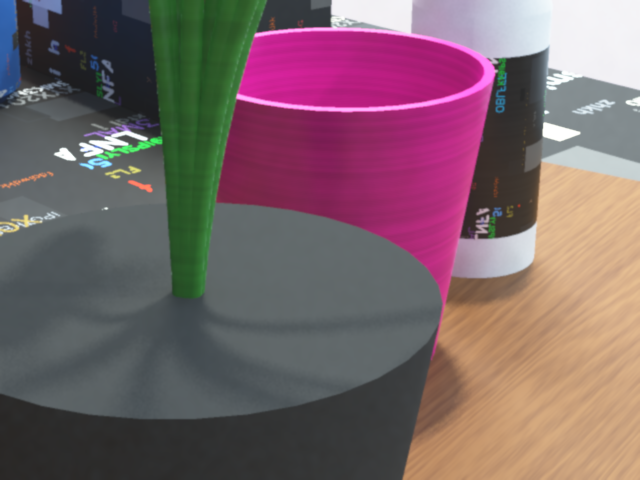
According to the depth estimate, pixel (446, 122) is 42.2cm from the camera.
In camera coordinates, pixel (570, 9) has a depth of 302.1cm.
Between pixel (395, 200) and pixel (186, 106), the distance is 15.4cm.
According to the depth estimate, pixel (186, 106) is 28.0cm from the camera.
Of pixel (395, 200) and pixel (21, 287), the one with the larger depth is pixel (395, 200).
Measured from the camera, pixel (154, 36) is 27.7cm away.
